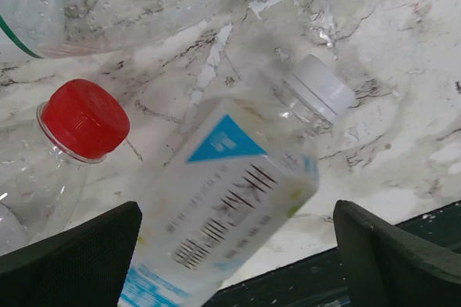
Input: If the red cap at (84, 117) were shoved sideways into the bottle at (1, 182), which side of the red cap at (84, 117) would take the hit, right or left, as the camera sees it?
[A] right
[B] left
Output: B
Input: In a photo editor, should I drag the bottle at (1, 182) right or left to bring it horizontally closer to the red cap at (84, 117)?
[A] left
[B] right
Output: B
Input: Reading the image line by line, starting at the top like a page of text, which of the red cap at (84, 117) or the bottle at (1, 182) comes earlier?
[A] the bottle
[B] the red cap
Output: B
